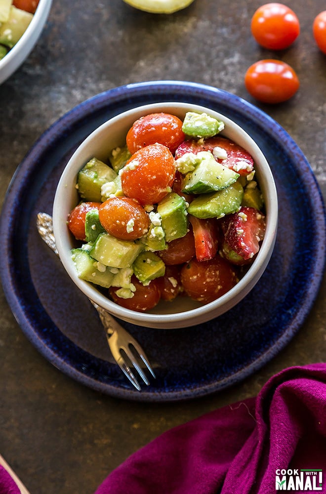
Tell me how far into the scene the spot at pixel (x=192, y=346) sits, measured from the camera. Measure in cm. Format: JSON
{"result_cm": 45.6}
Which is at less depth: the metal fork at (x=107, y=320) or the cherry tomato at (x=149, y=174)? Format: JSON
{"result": "cherry tomato"}
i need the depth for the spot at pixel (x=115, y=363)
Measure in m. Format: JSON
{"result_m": 0.459}
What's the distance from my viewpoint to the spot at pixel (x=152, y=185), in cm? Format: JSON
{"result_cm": 38.9}
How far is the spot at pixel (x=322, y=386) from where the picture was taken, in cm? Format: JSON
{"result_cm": 43.3}
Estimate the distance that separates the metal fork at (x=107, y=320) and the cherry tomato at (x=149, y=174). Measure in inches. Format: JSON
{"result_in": 4.3}
